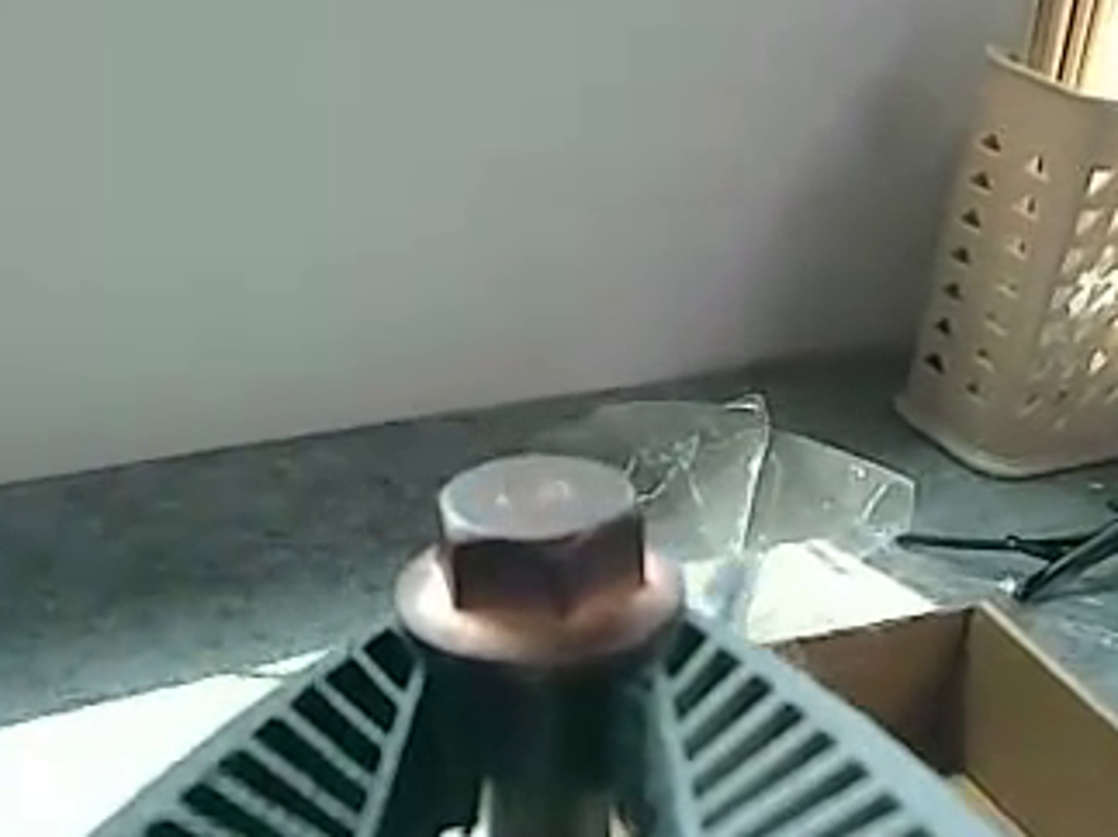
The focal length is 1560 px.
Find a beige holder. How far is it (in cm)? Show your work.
Position in the image: (1074, 198)
Edge pixels: (1011, 475), (1109, 100)
Span in the image = √((1109 − 1011)² + (475 − 100)²) = 388 px
Real span ≈ 15.5 cm
Distance from the camera = focal length × real span ÷ span in the image = 1560 × 15.5 ÷ 388 = 62.3 cm
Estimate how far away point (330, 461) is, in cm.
56.5
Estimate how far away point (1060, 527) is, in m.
0.602
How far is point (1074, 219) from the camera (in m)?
0.586
